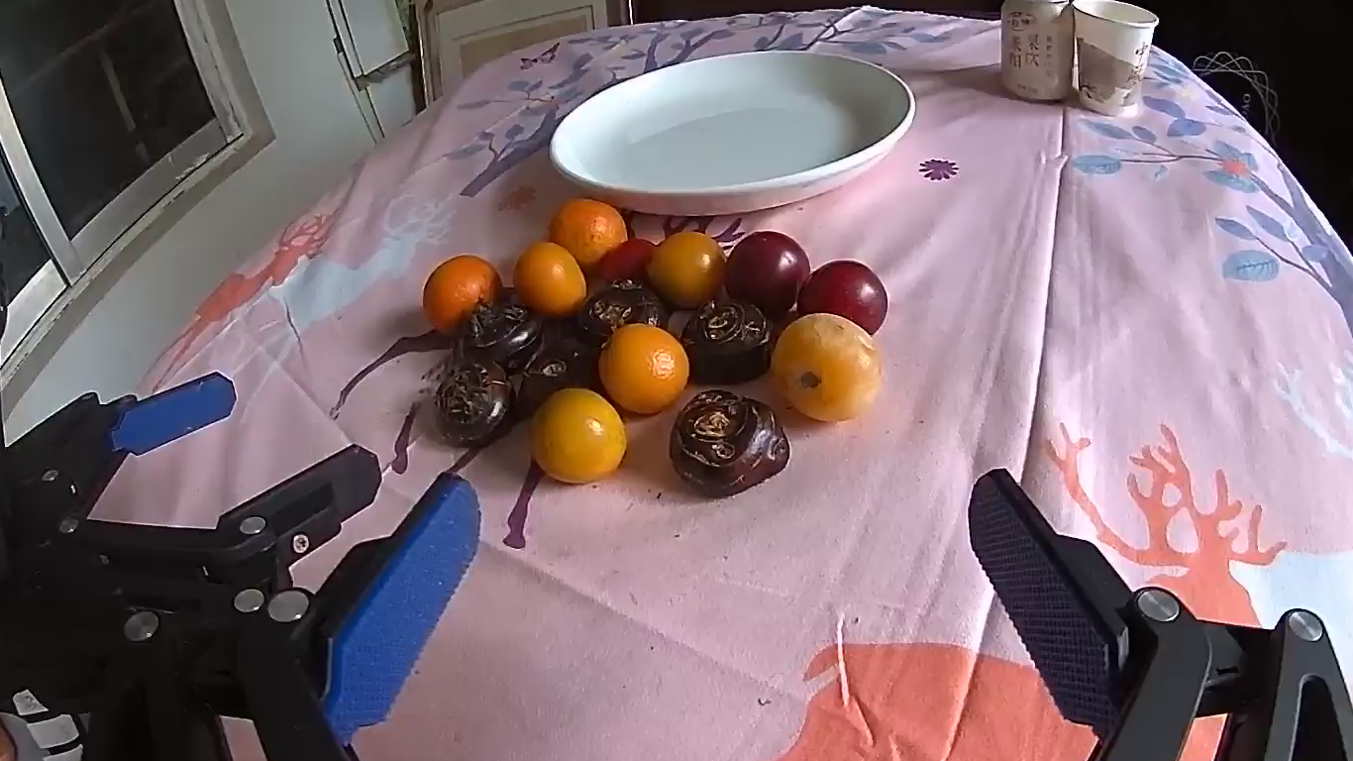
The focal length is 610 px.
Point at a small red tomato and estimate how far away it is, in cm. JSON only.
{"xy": [625, 263], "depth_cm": 30.8}
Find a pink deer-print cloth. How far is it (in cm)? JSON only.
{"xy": [664, 693], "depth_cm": 15.6}
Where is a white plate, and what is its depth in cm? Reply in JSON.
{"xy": [752, 129], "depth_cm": 44.7}
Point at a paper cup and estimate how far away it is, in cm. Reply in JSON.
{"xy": [1109, 30], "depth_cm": 35.6}
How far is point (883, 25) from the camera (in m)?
0.619
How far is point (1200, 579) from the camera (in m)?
0.146
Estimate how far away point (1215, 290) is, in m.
0.240
